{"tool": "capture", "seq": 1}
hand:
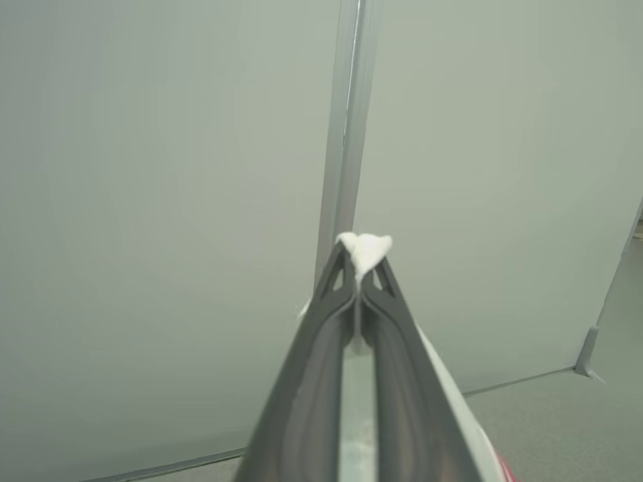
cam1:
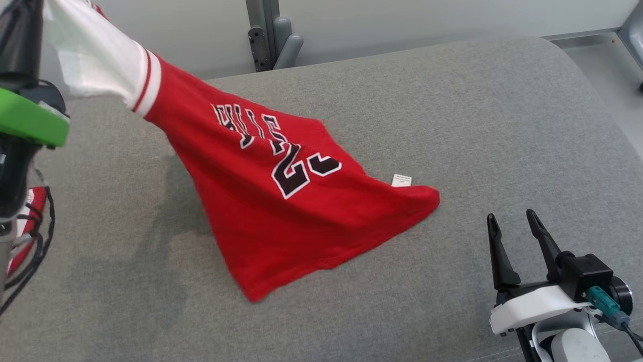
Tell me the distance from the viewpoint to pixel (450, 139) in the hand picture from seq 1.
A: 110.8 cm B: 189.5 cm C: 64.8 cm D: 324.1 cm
C
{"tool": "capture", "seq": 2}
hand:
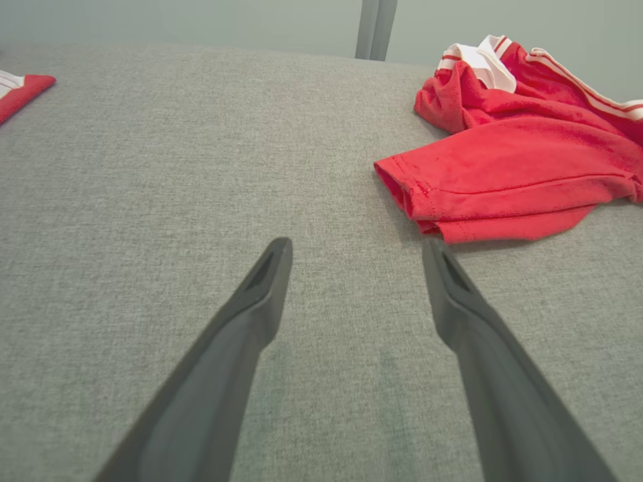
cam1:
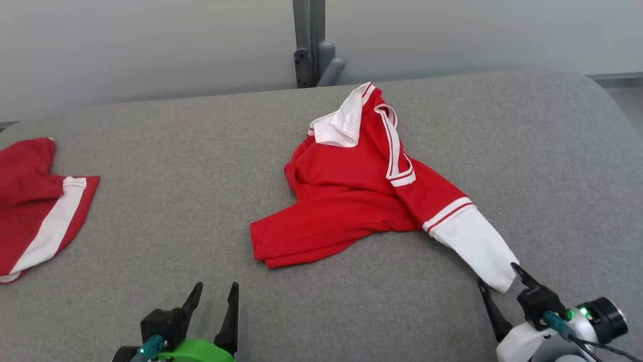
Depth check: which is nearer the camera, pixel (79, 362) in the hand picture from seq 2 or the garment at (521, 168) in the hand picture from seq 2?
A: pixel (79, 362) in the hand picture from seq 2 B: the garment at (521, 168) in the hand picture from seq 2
A
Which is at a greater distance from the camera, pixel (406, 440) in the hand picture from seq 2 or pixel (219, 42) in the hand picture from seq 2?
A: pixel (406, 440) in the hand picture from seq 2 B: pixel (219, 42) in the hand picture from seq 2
B
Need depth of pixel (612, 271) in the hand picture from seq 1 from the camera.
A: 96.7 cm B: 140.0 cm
A
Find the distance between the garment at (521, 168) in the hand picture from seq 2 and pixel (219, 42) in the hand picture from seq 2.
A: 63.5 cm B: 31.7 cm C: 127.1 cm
A
